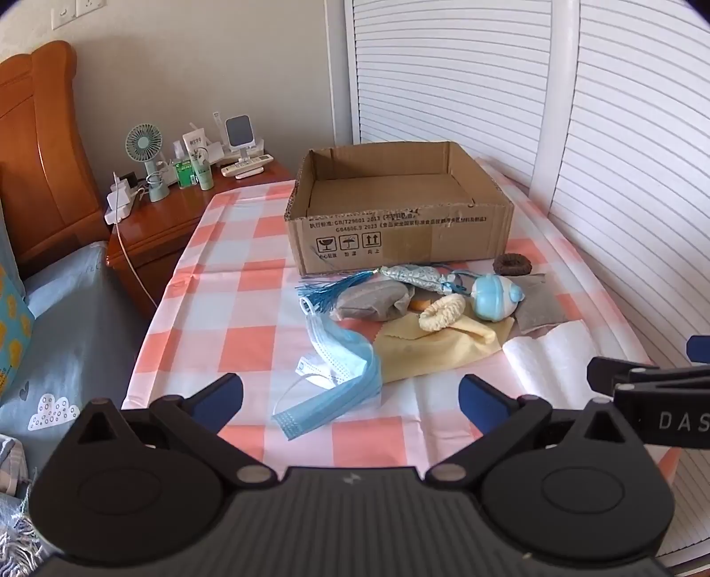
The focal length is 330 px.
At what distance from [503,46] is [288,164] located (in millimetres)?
832

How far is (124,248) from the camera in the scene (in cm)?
59.0

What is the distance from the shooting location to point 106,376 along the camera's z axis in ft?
1.473

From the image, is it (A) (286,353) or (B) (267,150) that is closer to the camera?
(A) (286,353)

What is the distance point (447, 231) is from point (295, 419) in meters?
0.252

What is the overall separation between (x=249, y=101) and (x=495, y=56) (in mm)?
746

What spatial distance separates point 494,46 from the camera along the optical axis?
44.8 cm

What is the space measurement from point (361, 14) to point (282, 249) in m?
0.855

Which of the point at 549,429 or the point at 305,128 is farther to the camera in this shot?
the point at 305,128

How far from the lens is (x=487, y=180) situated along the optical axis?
1.269ft

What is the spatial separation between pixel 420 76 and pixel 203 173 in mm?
589

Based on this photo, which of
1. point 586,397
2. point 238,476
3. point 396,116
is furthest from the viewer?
point 396,116

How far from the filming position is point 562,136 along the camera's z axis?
399 millimetres

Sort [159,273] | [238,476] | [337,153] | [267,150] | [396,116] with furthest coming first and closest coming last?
[267,150]
[396,116]
[159,273]
[337,153]
[238,476]

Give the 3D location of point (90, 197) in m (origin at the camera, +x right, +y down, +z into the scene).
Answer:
(-0.665, -0.259, 0.622)

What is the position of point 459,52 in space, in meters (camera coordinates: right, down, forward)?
(0.231, -0.524, 0.531)

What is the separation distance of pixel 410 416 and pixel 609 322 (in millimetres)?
260

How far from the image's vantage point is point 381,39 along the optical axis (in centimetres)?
71.7

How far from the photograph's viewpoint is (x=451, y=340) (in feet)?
0.944

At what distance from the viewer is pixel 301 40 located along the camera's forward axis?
811 mm

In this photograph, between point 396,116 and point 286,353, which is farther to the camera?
point 396,116

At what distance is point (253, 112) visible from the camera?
0.906m

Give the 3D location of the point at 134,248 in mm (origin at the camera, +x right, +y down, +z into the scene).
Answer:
(-465, -108, 598)
